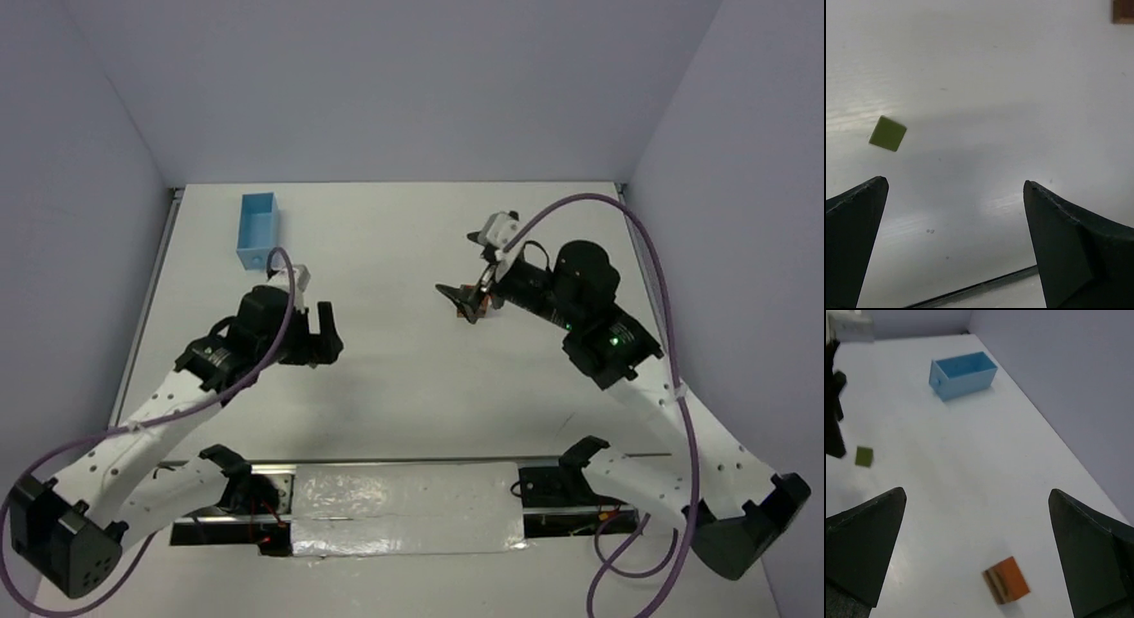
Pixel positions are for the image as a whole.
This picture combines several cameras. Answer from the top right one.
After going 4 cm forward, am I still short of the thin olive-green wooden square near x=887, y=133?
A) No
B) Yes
B) Yes
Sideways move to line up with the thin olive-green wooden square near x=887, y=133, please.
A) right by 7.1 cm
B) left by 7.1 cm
B) left by 7.1 cm
